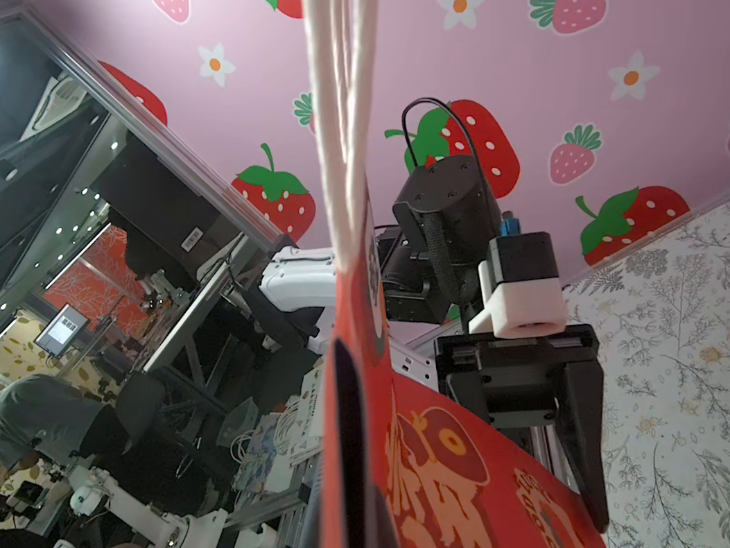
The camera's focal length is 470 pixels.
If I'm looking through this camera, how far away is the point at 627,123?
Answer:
roughly 69.7 centimetres
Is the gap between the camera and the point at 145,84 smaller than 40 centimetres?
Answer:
no
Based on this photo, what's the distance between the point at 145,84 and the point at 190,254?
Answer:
roughly 36.1 centimetres
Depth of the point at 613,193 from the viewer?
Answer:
roughly 76.6 centimetres
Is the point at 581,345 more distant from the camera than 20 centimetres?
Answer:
yes
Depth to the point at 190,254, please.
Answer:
roughly 101.8 centimetres
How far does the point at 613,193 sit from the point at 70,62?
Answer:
roughly 91.8 centimetres
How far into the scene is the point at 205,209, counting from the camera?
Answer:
roughly 99.9 centimetres
